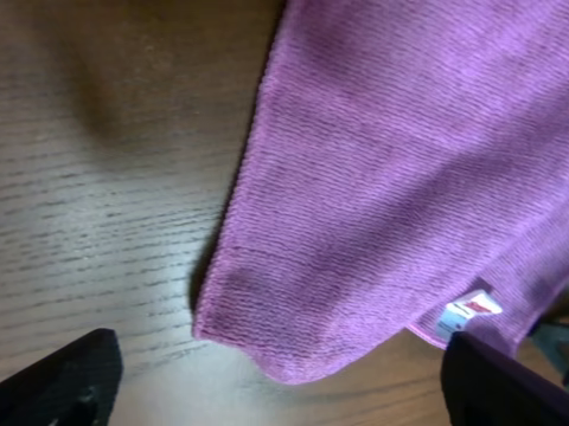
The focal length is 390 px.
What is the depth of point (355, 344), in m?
0.206
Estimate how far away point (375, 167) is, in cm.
16.7
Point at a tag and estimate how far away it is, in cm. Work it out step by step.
Position in the image: (477, 303)
Edges: (436, 328), (492, 298)
Apparent size = sqrt((492 - 436)^2 + (328 - 298)^2) = 64 px
Real size: about 3.7 cm
Depth = focal length * real size / apparent size = 390 * 3.7 / 64 = 22.5 cm
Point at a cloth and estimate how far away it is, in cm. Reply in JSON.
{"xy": [447, 173], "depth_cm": 17.8}
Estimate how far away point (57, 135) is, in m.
0.129
